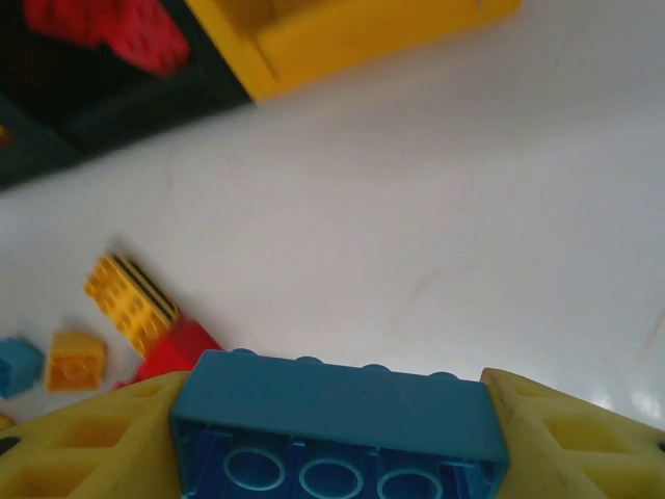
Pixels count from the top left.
Compare the depth of the yellow bin at (353,36) and the long blue lego at (338,411). Which is farther? Answer: The yellow bin.
distance from camera to the spot at pixel (426,422) (centimetres)? Answer: 7.6cm.
How long would a straight line from the yellow bin at (353,36) to the long blue lego at (338,411) be (centimetres)? Answer: 15.2cm.
At what distance from the camera does the spot at pixel (352,464) appear (centimetres)? Answer: 7.4cm.
Are the camera and the spot at pixel (530,80) separated by more than 10cm? Answer: Yes.
How far away does the spot at pixel (427,200) sit from the point where this was shot (centimetres)? Answer: 20.6cm.
Relative to the camera, is the spot at pixel (217,44) farther off than the spot at pixel (137,291)? Answer: No.
